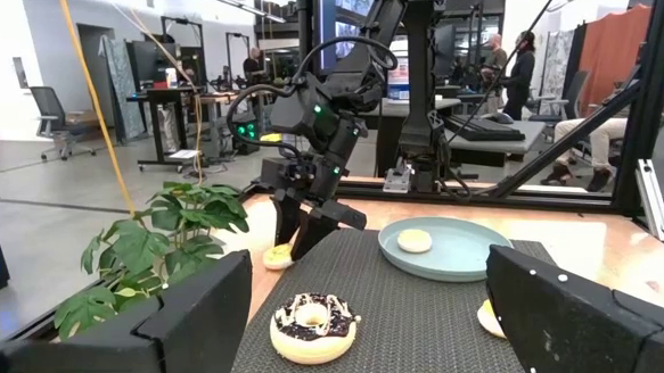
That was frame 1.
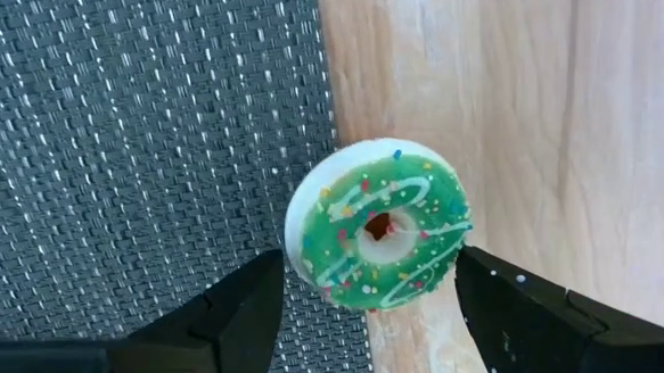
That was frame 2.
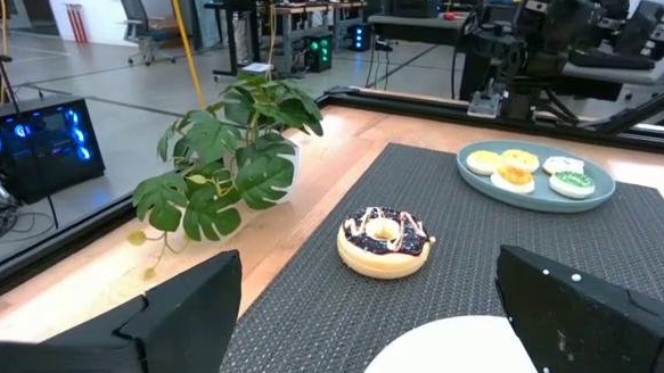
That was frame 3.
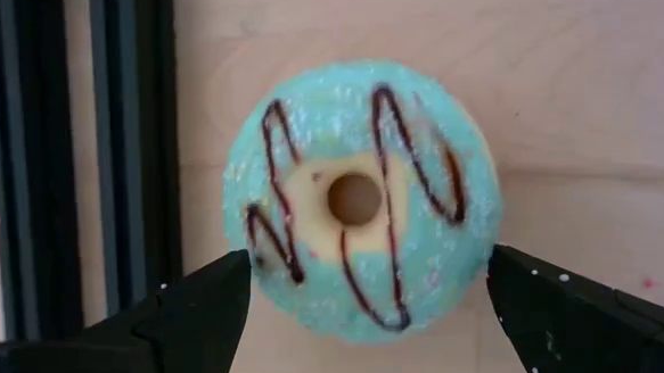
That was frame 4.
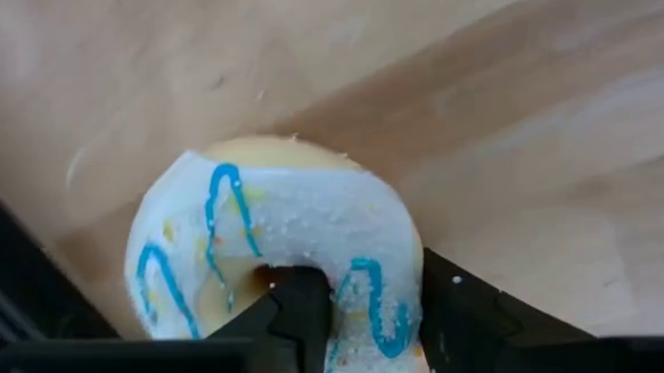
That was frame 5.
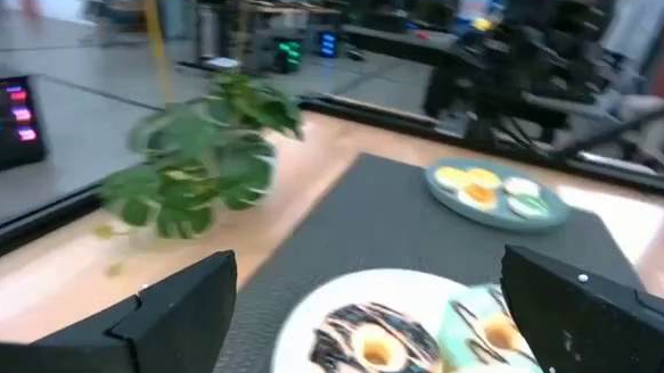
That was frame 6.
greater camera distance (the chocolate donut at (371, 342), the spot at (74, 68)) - The spot at (74, 68).
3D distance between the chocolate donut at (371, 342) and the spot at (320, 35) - 5.11 metres.
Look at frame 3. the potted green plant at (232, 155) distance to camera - 0.35 metres.
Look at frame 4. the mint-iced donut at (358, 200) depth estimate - 0.11 metres.
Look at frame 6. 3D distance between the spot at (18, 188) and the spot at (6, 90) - 0.55 metres.
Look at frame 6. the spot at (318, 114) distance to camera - 0.77 metres.
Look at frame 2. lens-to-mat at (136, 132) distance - 0.11 metres.
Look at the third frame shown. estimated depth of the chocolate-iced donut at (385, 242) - 0.32 metres.
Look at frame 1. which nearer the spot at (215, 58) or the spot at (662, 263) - The spot at (662, 263).
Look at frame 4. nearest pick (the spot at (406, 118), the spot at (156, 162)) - The spot at (406, 118).
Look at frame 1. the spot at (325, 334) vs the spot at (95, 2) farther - The spot at (95, 2).
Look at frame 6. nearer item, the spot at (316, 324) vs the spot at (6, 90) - The spot at (316, 324).
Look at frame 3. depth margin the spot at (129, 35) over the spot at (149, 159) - 2.85 metres.
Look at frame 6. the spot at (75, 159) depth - 2.14 metres.
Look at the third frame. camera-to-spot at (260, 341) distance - 0.26 metres.
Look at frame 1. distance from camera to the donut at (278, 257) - 0.51 metres.
